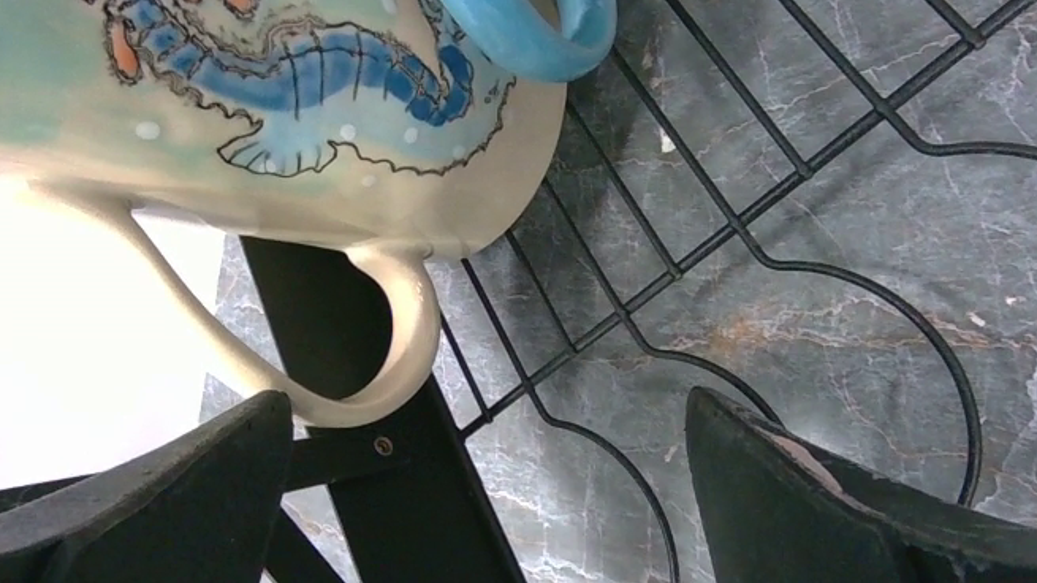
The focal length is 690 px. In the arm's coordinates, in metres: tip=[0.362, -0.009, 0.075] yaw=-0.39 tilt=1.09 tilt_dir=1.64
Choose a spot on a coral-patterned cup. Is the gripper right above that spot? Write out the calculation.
Coral-patterned cup: at (231, 80)
Where the gripper would land: (629, 382)
Gap right in the image ≈ -0.014 m
Gap up in the image ≈ 0.060 m
Image right, in the arm's axes = (cos(yaw), sin(yaw)) = (cos(-0.39), sin(-0.39)) = (0.925, -0.380)
Image up, in the arm's axes = (-sin(yaw), cos(yaw)) = (0.380, 0.925)
Move = gap right · image right + gap up · image up = -0.014 · (0.925, -0.380) + 0.060 · (0.380, 0.925) = (0.010, 0.061) m
Target = tip + move = (0.362, -0.009) + (0.010, 0.061) = (0.372, 0.052) m
Length of the move = √(0.010² + 0.061²) = 0.062 m
Lined up (within 0.02 m)? 0.062 ≥ 0.02, so no
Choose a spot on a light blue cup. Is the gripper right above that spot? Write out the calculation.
Light blue cup: at (543, 53)
Where the gripper would land: (629, 382)
Gap right in the image ≈ 0.021 m (measured parallel to the ground, though from here the point appears left of the landing spot)
Gap up in the image ≈ 0.069 m
Image right, in the arm's axes = (cos(yaw), sin(yaw)) = (cos(-0.39), sin(-0.39)) = (0.925, -0.380)
Image up, in the arm's axes = (-sin(yaw), cos(yaw)) = (0.380, 0.925)
Move = gap right · image right + gap up · image up = 0.021 · (0.925, -0.380) + 0.069 · (0.380, 0.925) = (0.046, 0.056) m
Target = tip + move = (0.362, -0.009) + (0.046, 0.056) = (0.408, 0.047) m
Length of the move = √(0.046² + 0.056²) = 0.072 m
Lined up (within 0.02 m)? 0.072 ≥ 0.02, so no
